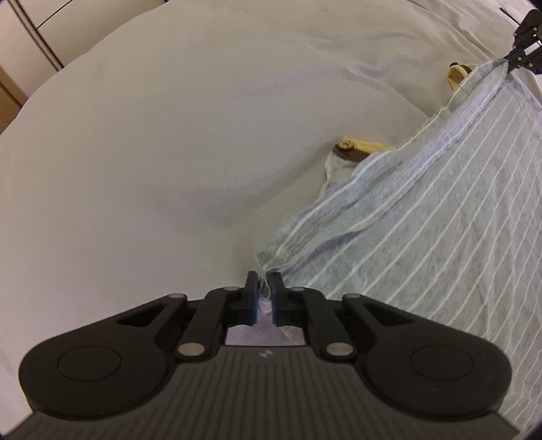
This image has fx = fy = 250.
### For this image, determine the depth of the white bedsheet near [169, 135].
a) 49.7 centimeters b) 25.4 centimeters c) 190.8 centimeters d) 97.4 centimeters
b

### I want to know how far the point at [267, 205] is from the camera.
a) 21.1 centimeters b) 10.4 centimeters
a

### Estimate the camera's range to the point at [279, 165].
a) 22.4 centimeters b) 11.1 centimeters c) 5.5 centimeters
a

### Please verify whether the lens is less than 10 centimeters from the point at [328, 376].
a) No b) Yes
b

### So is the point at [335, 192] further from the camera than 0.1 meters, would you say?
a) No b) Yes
b

